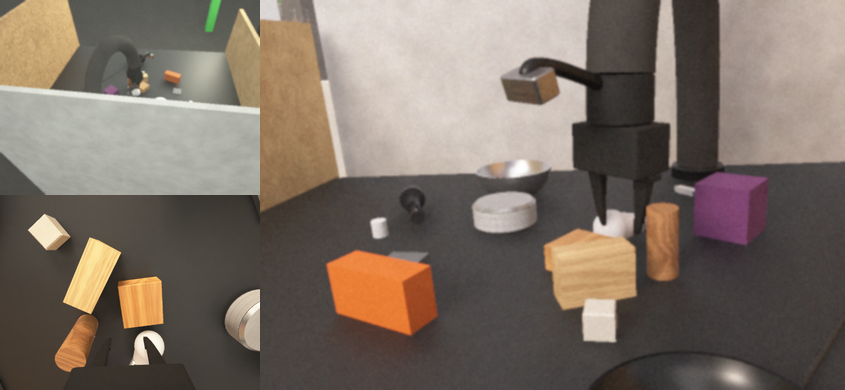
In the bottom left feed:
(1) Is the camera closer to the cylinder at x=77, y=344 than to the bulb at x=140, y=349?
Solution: Yes.
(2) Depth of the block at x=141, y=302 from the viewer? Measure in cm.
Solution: ~16.7 cm.
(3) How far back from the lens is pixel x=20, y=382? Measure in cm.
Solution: ~23.2 cm.
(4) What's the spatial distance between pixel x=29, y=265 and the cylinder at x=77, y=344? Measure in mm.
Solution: ~120 mm.
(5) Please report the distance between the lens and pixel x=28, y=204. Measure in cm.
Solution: ~15.5 cm.
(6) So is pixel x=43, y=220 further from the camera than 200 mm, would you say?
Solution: No.
